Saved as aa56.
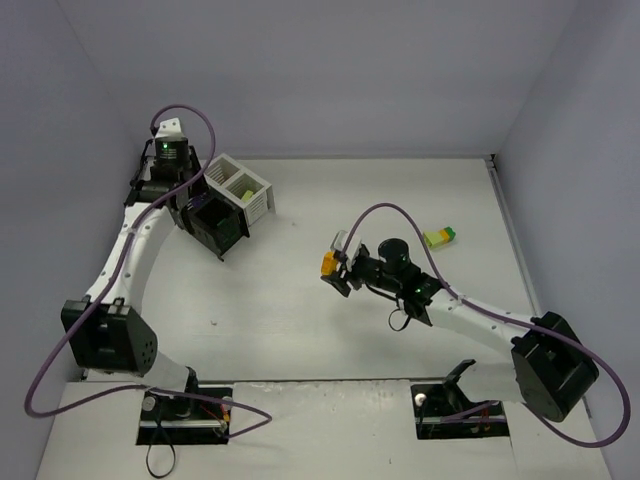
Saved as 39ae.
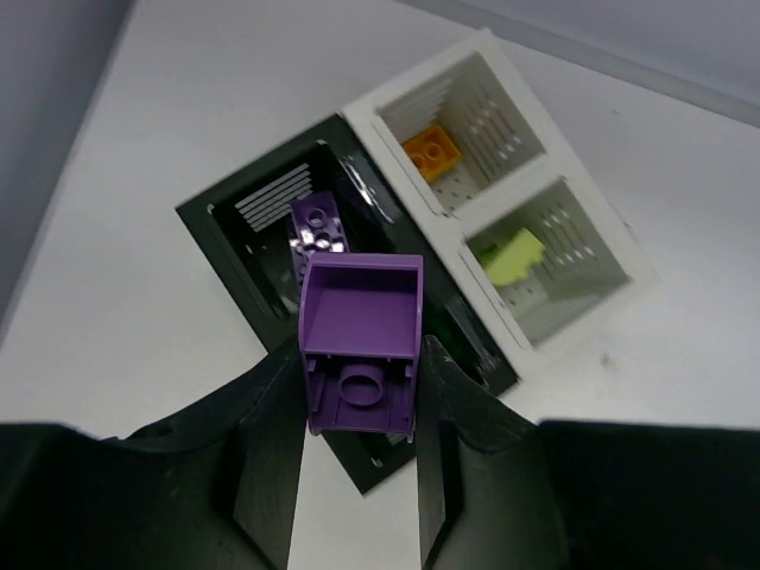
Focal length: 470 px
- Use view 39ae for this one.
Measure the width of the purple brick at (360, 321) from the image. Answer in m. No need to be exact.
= 0.03
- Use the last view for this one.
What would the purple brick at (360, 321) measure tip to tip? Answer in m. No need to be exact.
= 0.05
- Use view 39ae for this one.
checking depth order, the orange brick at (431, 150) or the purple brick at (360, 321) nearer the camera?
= purple brick
